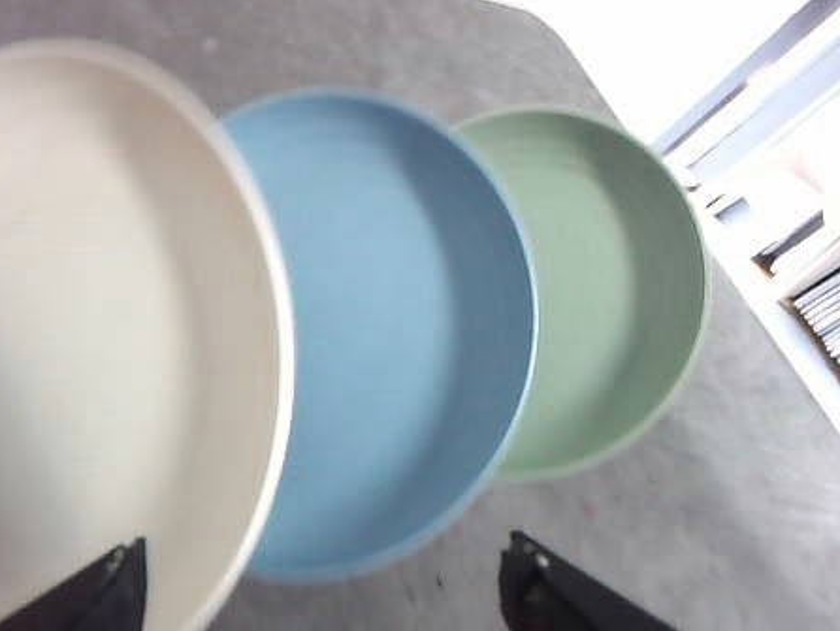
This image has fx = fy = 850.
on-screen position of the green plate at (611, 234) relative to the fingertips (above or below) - above
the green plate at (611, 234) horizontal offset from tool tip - right by 6 in
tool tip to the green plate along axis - 14 in
